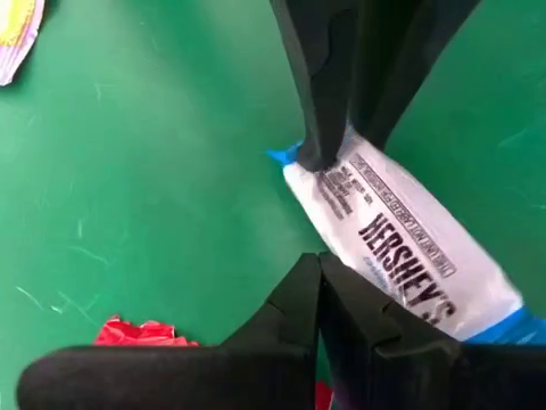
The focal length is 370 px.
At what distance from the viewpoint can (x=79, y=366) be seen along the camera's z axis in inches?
1.39

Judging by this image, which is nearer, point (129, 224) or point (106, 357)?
point (106, 357)

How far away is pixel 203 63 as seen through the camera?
15.4cm

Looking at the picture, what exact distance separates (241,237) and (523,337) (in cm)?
8.2

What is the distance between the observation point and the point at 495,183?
0.111m

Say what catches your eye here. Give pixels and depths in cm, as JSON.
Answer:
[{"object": "narrow white-and-blue bar", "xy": [399, 245], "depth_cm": 9.6}]

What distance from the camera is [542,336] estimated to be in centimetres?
8.8

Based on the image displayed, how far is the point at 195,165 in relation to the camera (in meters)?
0.134

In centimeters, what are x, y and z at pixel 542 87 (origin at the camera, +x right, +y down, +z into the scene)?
(9.2, -4.0, 12.2)

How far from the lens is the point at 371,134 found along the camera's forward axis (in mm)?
106

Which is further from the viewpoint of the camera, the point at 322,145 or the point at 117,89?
the point at 117,89

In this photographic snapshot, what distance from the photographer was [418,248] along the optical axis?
0.094 m

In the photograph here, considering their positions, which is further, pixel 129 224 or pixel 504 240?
pixel 129 224

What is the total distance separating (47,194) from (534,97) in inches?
6.97

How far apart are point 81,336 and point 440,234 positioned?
0.110m

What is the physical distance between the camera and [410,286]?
9.2 centimetres

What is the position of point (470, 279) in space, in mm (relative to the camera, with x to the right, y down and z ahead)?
(49, 18, 88)

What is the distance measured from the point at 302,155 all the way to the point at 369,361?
67mm
